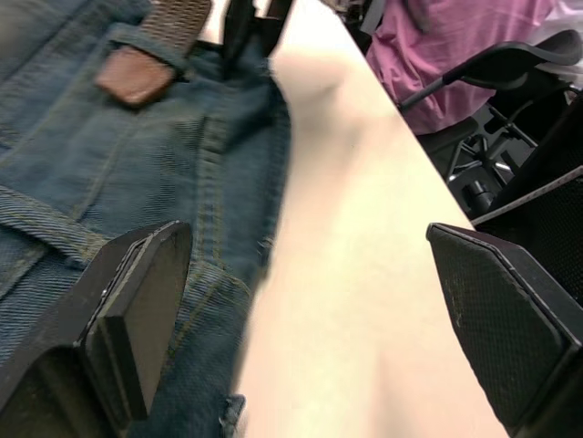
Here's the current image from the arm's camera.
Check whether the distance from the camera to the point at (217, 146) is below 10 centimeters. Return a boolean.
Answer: false
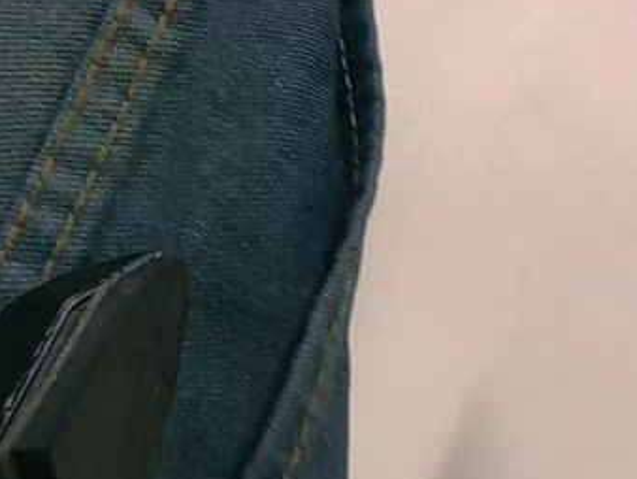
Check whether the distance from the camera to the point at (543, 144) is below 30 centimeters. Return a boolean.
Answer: true
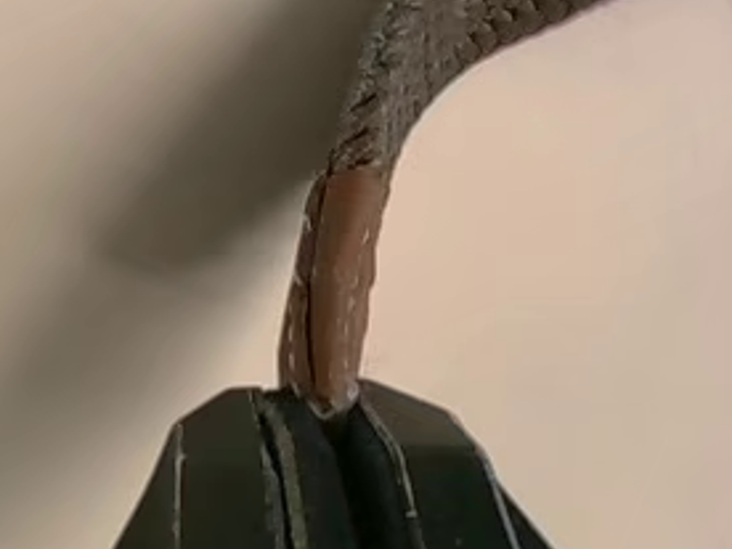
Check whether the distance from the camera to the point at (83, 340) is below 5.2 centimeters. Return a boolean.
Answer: false
